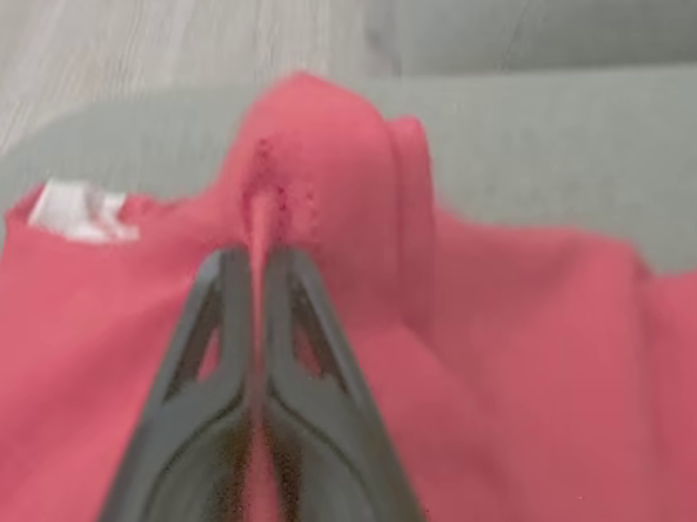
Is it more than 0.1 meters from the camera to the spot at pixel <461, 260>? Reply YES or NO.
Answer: YES
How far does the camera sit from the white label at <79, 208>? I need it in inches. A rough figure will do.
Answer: 9 inches
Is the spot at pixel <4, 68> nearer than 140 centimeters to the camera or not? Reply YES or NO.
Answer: YES
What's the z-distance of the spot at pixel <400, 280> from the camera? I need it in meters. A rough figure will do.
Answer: 0.14 meters
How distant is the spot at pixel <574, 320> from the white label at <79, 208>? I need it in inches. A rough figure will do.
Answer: 6 inches
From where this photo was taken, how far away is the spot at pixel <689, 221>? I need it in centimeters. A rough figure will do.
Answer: 27 centimeters
